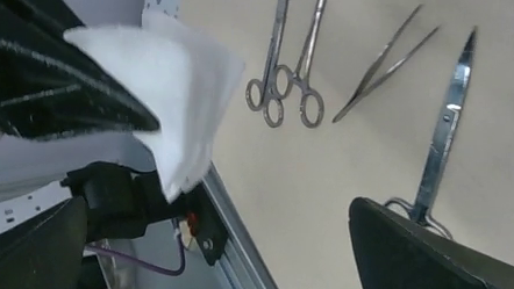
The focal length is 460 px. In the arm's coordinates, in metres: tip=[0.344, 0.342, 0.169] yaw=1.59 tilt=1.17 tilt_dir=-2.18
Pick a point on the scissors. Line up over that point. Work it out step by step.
Scissors: pixel (418, 210)
Spot straight below the gripper: (501, 144)
Gap right in the image ~ -0.042 m
Gap up in the image ~ -0.052 m
Image right, in the arm's axes = (cos(yaw), sin(yaw)) = (cos(1.59), sin(1.59)) = (-0.019, 1.000)
Image up, in the arm's axes = (-sin(yaw), cos(yaw)) = (-1.000, -0.019)
Move = gap right * image right + gap up * image up = -0.042 * (-0.019, 1.000) + (-0.052) * (-1.000, -0.019) = (0.053, -0.041) m
New position = tip + move = (0.344, 0.342) + (0.053, -0.041) = (0.397, 0.301) m
Distance to move = sqrt(0.053**2 + (-0.041)**2) = 0.067 m
Lined up before moving (within 0.02 m)? 0.067 >= 0.02, so no
